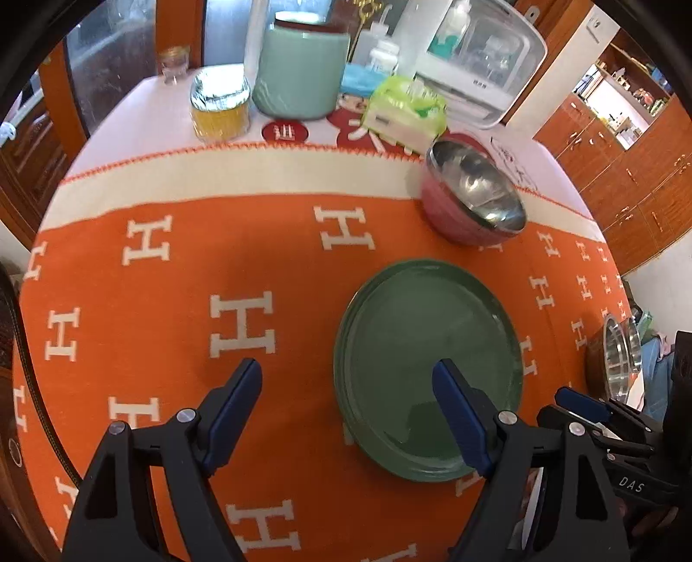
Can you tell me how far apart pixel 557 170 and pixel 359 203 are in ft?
2.476

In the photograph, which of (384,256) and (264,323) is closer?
(264,323)

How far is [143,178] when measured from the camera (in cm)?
19.5

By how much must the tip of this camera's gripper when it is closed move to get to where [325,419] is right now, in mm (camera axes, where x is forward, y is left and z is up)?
(34, 13, -49)

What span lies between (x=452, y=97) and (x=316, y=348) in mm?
481

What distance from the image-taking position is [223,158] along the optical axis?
0.227 m

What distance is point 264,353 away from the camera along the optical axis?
17.1cm

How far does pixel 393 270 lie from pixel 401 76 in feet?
1.011

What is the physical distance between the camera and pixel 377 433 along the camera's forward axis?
0.159 m

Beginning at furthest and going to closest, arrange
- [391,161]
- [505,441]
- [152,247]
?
[391,161] → [152,247] → [505,441]

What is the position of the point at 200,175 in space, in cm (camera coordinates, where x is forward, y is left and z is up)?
(21.3, 13.9, 11.5)

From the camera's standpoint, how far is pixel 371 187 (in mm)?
259

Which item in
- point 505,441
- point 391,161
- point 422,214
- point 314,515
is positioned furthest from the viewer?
point 391,161

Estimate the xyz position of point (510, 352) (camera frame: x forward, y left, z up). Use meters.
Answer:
(0.209, -0.154, -0.055)

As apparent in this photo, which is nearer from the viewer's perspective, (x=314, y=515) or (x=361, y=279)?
(x=314, y=515)

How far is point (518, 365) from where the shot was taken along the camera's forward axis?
20.2cm

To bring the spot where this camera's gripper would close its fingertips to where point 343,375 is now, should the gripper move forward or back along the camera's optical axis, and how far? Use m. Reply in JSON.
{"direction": "forward", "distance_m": 0.033}

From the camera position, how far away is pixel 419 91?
269 millimetres

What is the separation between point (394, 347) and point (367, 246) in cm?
9.1

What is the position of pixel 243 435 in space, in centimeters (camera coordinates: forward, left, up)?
(14.6, 6.5, -9.2)

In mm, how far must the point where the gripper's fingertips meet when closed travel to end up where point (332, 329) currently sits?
61

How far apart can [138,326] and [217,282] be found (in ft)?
0.235

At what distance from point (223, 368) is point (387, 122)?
32.7 cm

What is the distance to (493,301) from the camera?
219 millimetres

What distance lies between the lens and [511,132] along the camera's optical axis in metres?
0.522

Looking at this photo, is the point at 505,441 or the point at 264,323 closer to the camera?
the point at 505,441

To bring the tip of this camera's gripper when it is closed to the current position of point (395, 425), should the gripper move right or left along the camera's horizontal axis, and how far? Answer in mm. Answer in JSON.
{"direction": "right", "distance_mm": 36}
